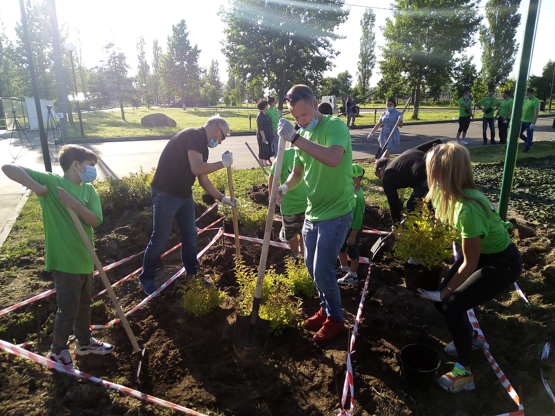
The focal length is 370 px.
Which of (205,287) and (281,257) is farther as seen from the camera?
(281,257)

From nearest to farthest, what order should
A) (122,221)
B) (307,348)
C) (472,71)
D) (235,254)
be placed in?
1. (307,348)
2. (235,254)
3. (122,221)
4. (472,71)

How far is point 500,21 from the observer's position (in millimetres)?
40987

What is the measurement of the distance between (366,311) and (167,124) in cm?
2362

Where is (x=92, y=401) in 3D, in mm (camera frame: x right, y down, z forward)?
(-1345, 1413, 2663)

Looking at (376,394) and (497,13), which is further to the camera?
(497,13)

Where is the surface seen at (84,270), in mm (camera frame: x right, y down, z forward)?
(-1567, 510, 2968)

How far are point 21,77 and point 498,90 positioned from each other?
166ft

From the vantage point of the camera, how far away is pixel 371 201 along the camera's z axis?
22.8 ft

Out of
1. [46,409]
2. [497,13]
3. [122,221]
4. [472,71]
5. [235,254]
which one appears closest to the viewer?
[46,409]

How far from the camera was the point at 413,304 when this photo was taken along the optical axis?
387cm

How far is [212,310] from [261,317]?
0.75 meters

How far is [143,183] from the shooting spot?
678 cm

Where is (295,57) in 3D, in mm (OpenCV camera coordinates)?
(1302, -10734, 26110)

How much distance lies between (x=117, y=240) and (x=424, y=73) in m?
27.0

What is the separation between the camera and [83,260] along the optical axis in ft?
9.70

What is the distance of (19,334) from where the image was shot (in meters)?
3.59

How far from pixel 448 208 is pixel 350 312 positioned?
1626mm

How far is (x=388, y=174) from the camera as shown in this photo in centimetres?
522

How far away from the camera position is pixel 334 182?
304cm

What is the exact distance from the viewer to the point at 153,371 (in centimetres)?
308

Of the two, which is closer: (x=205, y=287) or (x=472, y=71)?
(x=205, y=287)

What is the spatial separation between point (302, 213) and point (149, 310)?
2.10 m
